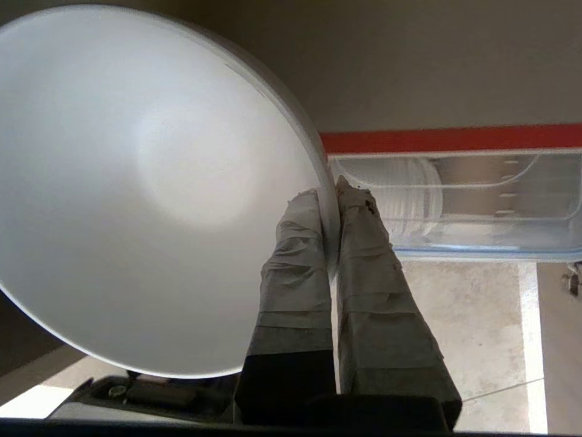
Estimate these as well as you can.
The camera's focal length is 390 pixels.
Looking at this photo, what's the depth of the dish at pixel <120, 181>?
approx. 16.0 cm
Looking at this photo, what's the depth of the point at <110, 117>?
approx. 14.6 cm
Looking at this photo, what's the depth of the point at <550, 414>?
approx. 56.0 cm
Looking at this photo, what's the depth of the point at <532, 187>?
approx. 33.9 cm
